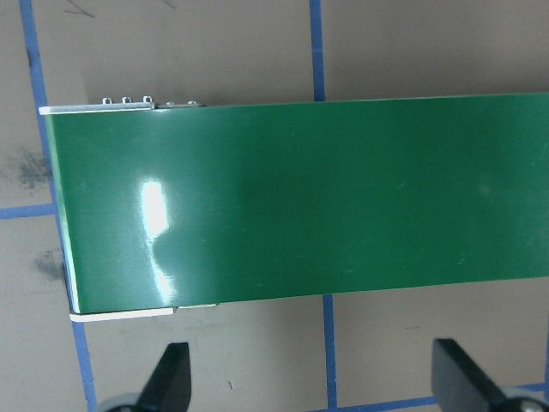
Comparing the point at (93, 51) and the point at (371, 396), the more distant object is the point at (371, 396).
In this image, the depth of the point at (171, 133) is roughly 28.7 centimeters.
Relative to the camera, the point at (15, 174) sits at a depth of 34.7 centimeters.
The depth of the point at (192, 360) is 39.1 centimeters.
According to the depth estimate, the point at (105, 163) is 28.6 centimeters from the camera.
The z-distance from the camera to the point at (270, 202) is 30.1 centimeters.
